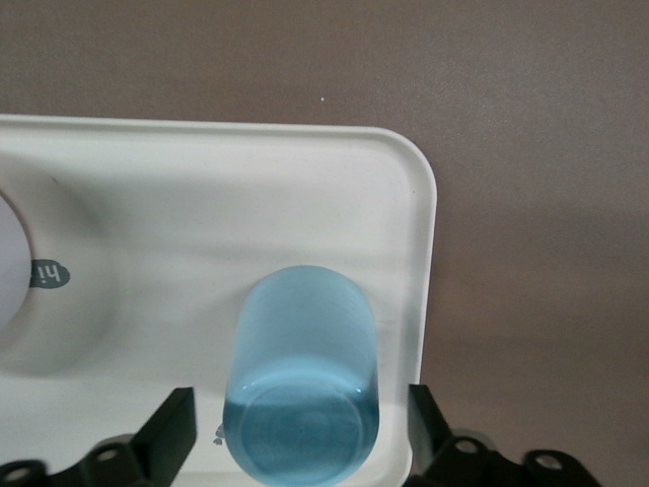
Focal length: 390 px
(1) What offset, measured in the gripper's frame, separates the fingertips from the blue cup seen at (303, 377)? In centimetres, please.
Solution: right 0.3, then up 2.3, then back 3.4
